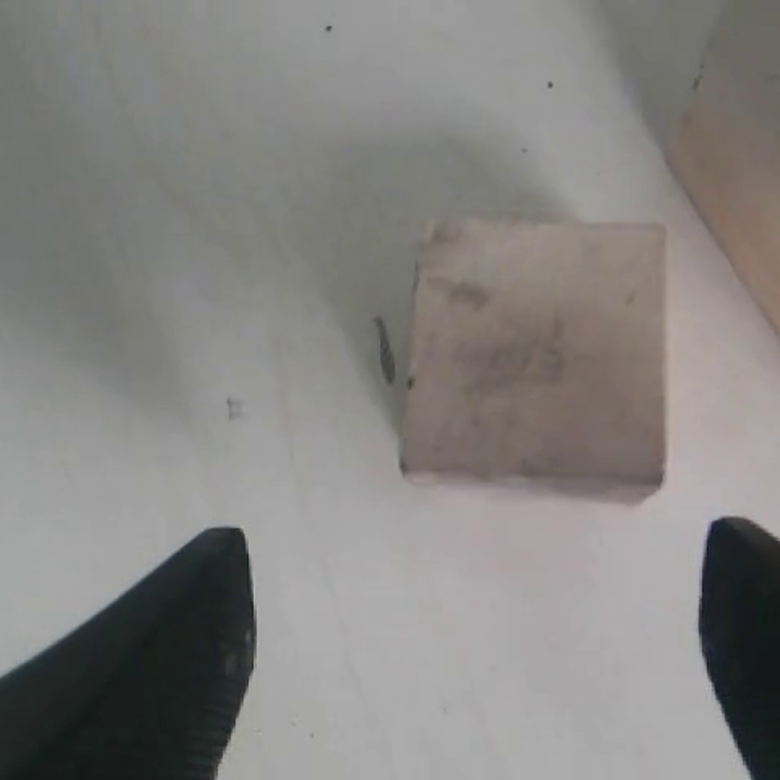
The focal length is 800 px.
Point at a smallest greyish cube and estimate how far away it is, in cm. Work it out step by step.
Location: (537, 358)
Edge pixels: (528, 478), (536, 222)
Apparent size = √((536 − 528)² + (478 − 222)²) = 256 px
True size ≈ 4.0 cm
Distance = focal length × true size ÷ apparent size = 800 × 4.0 ÷ 256 = 12.5 cm
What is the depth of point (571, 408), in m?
0.116
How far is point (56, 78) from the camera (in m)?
0.184
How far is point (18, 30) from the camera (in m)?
0.188
